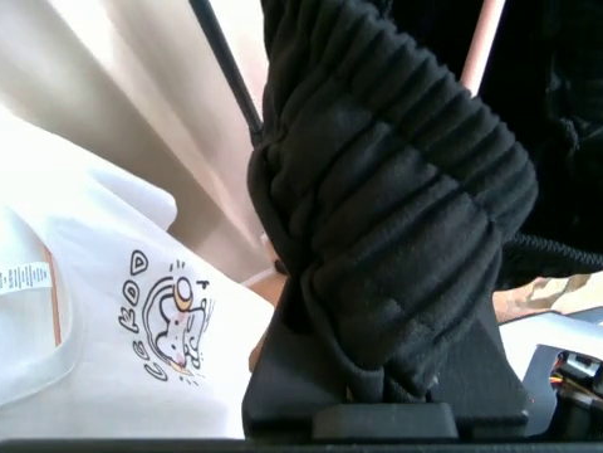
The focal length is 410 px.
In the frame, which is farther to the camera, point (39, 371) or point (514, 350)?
point (514, 350)

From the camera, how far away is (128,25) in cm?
64.2

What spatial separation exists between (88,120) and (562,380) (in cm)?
116.1

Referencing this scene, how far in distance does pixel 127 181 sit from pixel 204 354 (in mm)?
305

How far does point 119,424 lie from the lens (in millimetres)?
366

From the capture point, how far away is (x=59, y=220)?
16.94 inches

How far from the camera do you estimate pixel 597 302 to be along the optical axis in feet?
3.81

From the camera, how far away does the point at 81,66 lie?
568mm

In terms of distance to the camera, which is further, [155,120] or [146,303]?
[155,120]

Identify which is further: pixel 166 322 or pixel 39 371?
pixel 166 322

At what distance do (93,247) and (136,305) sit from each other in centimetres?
9.9

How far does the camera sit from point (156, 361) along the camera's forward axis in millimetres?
510

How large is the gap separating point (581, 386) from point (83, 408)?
42.79 inches

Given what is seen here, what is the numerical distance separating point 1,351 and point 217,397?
33.1cm

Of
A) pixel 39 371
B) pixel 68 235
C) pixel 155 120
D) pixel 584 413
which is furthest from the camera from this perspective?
pixel 584 413

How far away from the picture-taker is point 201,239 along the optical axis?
1073 mm

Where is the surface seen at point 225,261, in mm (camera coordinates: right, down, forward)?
(-217, 101, 1216)

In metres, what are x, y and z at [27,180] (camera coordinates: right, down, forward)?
(-0.263, -0.044, 0.412)

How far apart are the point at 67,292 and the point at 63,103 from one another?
12.65 inches

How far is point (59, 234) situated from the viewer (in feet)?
1.38

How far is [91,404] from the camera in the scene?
0.35 m

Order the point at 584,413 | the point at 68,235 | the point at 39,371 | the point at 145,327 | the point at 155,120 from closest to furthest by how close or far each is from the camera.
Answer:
1. the point at 39,371
2. the point at 68,235
3. the point at 145,327
4. the point at 155,120
5. the point at 584,413

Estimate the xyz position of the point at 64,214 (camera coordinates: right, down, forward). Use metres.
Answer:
(-0.245, -0.013, 0.445)
